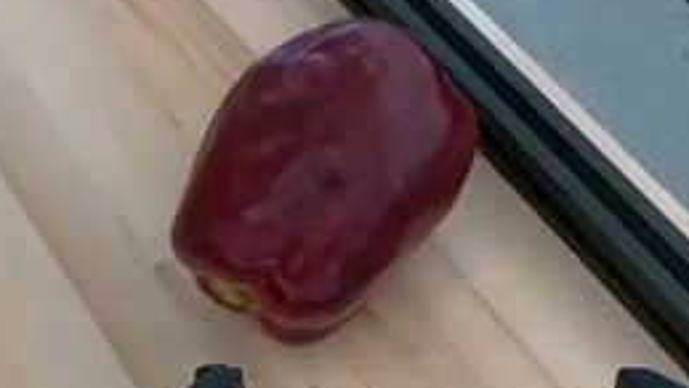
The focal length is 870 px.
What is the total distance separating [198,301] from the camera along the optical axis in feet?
0.820

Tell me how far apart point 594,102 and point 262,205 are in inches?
48.82

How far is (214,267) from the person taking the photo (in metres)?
0.212

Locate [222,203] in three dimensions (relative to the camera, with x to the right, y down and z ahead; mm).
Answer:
(-30, 2, 212)

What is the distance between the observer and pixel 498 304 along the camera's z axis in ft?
0.827

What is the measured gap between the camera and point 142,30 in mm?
309

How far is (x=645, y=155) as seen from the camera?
131.6 cm

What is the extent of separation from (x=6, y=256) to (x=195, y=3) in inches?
4.50

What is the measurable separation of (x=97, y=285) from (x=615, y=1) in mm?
1392

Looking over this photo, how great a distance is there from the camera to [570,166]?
262 mm

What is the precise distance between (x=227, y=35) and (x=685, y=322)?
178 mm

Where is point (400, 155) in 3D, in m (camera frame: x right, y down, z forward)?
(0.014, -0.009, 0.211)

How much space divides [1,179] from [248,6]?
0.344 ft

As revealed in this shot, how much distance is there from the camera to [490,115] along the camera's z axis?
0.271 metres

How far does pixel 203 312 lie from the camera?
24.8 centimetres

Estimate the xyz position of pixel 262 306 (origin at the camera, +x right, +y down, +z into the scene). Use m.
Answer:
(-0.020, 0.028, 0.215)

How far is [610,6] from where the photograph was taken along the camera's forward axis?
1483 mm

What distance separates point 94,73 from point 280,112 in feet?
0.358
